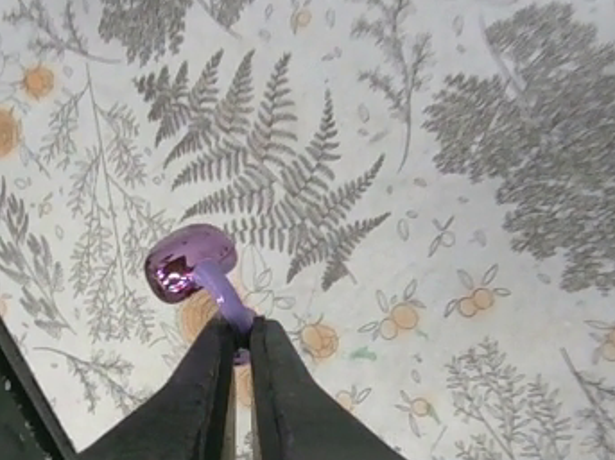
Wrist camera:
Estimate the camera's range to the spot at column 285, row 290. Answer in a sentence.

In this image, the depth of the spot at column 285, row 290 is roughly 15.4 in.

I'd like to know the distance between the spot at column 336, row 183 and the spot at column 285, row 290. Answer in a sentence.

Measured in 3D, the distance from the spot at column 336, row 183 to the spot at column 285, row 290 is 2.3 in.

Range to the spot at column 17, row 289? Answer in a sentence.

The depth at the spot at column 17, row 289 is 17.3 in.

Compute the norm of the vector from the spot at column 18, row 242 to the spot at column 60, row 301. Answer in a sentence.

Going straight from the spot at column 18, row 242 to the spot at column 60, row 301 covers 1.8 in.

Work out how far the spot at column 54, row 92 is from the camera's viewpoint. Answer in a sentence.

The z-distance from the camera to the spot at column 54, row 92 is 17.2 in.

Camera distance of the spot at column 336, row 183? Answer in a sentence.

The camera sees the spot at column 336, row 183 at a depth of 15.2 in.

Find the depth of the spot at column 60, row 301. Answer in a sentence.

From the look of it, the spot at column 60, row 301 is 16.9 in from the camera.

